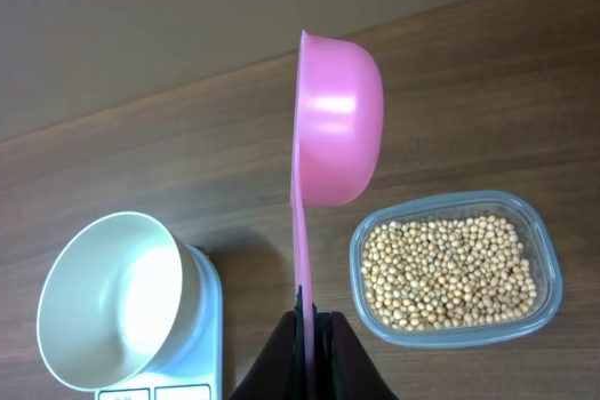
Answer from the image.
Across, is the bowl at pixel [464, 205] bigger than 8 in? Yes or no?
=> no
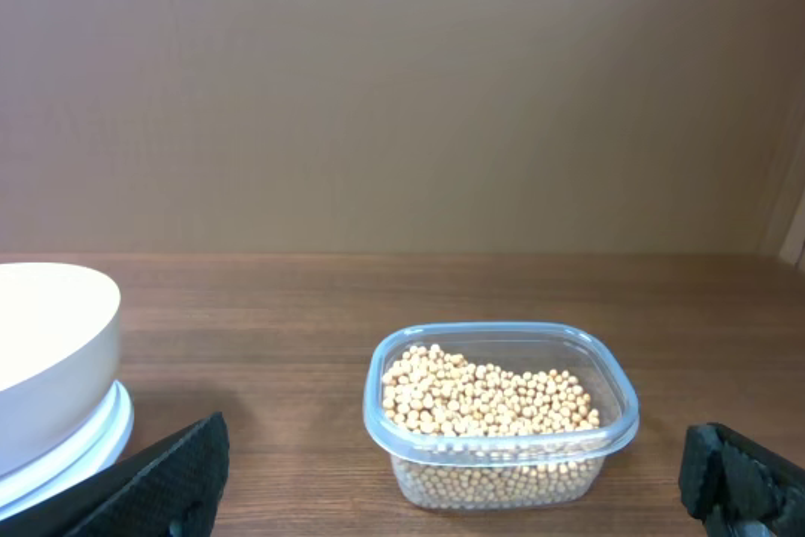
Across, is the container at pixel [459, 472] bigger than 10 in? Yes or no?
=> no
